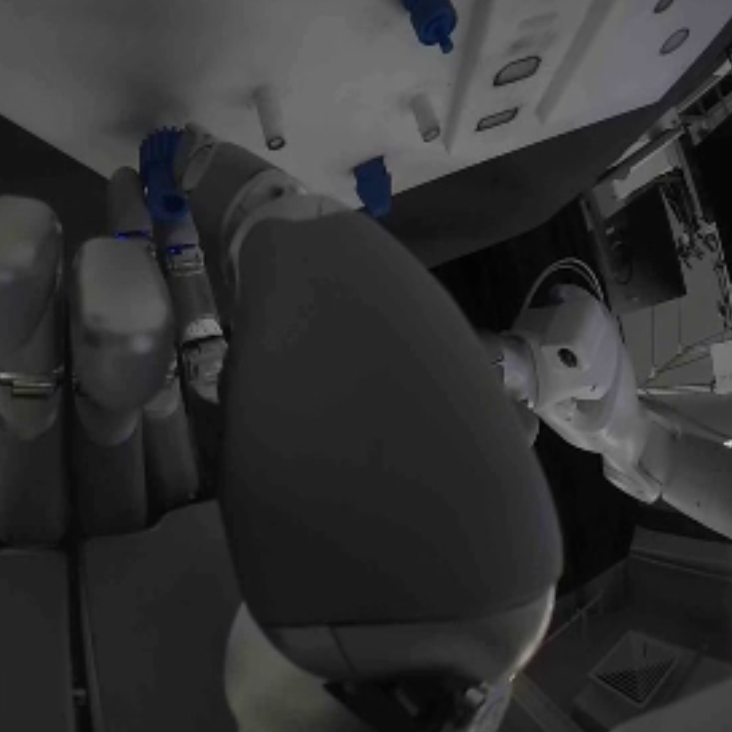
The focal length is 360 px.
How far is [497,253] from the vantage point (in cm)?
138.2

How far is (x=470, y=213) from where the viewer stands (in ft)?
1.22

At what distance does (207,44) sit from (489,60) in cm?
11.1

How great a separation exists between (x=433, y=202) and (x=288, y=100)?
20.3cm

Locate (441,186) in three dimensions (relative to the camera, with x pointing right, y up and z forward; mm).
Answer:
(64, 110, 273)

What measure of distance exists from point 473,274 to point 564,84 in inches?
51.11

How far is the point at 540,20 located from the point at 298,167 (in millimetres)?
126

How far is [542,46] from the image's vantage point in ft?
0.41

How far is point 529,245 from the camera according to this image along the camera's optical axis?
1.39m

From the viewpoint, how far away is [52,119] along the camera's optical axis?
0.07 metres

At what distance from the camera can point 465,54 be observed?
0.13 metres

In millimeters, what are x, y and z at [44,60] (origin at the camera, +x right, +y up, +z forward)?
(-83, 64, 53)

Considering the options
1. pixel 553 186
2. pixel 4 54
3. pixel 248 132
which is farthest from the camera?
pixel 553 186

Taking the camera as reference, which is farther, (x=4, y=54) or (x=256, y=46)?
(x=256, y=46)

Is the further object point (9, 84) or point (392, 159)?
point (392, 159)

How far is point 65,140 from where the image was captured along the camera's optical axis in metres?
0.08

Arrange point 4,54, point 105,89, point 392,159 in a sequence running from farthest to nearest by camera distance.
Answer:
point 392,159 > point 105,89 > point 4,54

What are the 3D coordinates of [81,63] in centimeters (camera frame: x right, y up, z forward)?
(-7.6, 6.6, 6.2)

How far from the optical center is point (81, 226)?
0.454ft

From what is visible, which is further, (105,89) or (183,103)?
(183,103)

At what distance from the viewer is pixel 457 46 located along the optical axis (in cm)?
12.2

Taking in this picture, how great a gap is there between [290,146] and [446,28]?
8.5cm

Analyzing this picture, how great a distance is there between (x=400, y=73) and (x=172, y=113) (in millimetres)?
92
